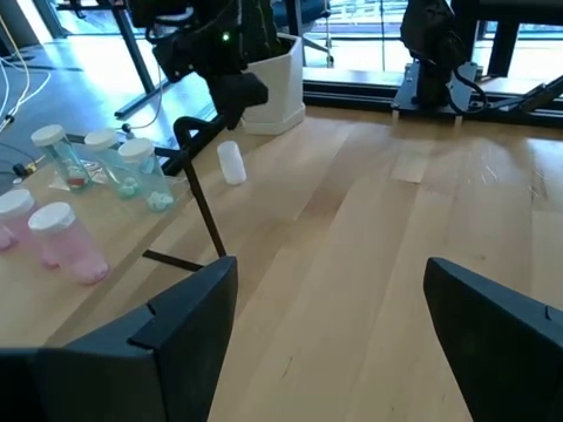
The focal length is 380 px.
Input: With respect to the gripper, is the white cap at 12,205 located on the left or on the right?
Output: left
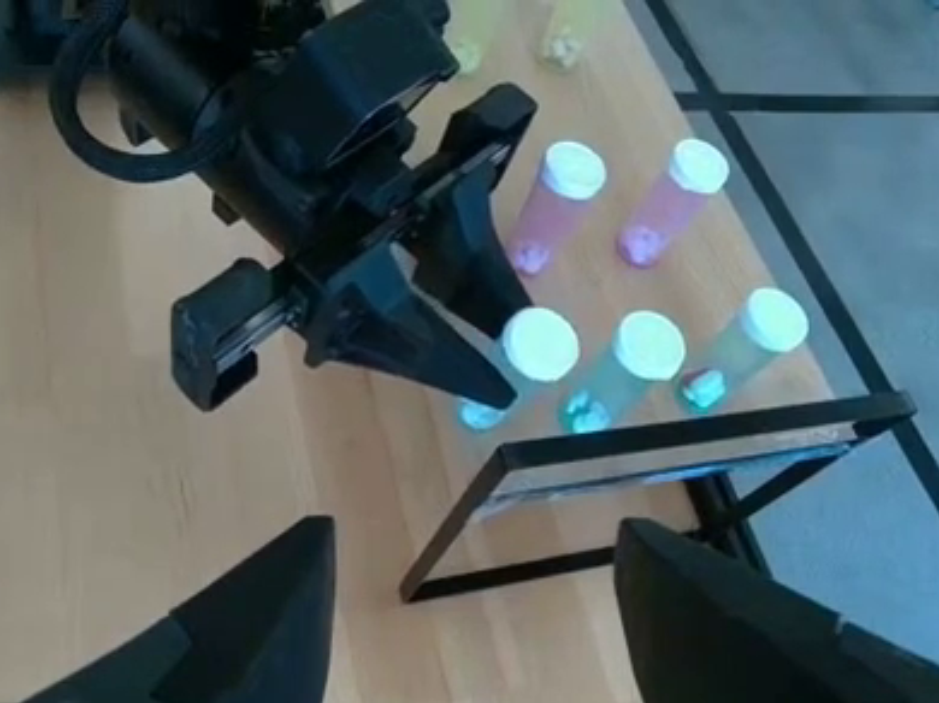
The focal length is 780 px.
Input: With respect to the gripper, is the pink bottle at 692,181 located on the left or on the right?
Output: right
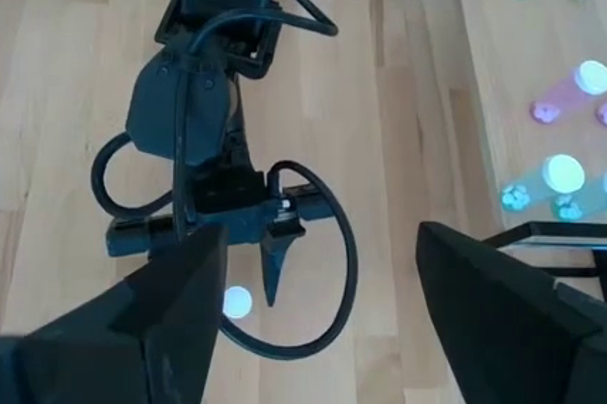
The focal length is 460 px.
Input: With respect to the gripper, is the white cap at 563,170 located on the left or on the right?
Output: right
